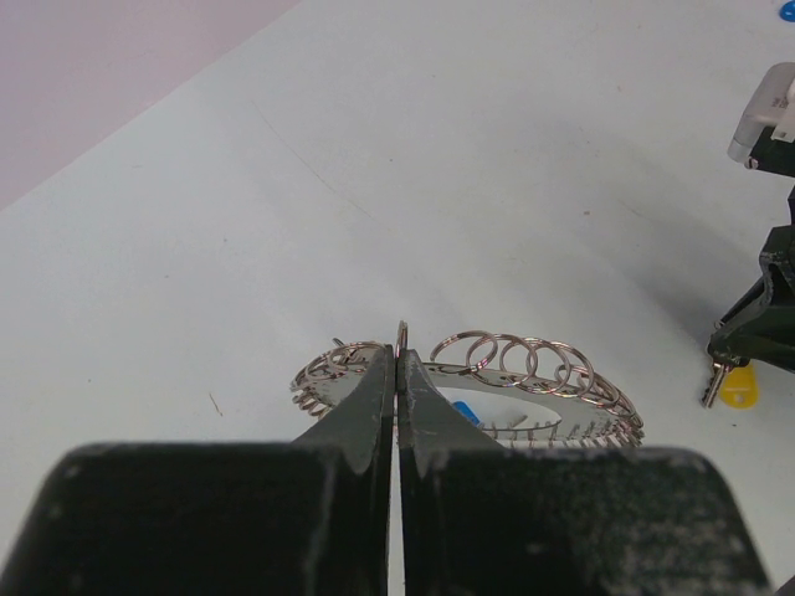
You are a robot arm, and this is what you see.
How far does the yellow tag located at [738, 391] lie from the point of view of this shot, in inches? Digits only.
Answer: 12.1
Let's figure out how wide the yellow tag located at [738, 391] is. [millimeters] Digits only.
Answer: 22
